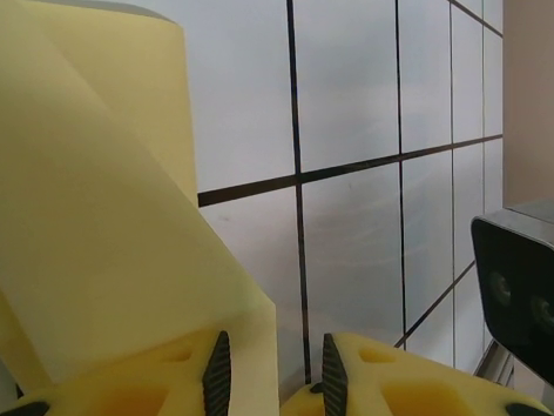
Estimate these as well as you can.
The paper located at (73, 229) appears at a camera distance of 8.6 centimeters.
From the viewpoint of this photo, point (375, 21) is 21.3 centimeters away.
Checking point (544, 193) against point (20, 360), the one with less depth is point (20, 360).
